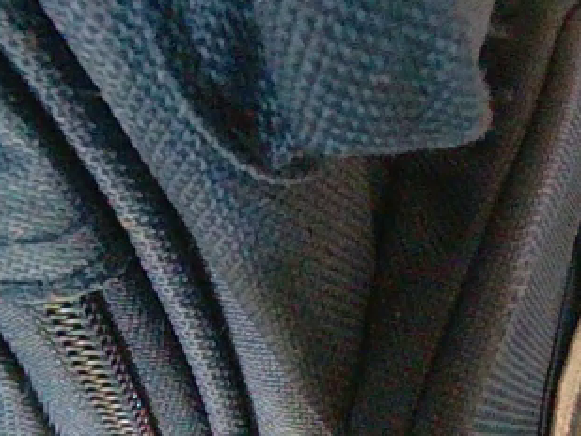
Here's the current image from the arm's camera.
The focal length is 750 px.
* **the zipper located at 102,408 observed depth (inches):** 4.2
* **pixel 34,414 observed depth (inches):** 4.4
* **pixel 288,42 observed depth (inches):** 2.7
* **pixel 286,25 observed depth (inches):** 2.6
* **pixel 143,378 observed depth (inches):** 4.2
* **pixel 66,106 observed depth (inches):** 3.1
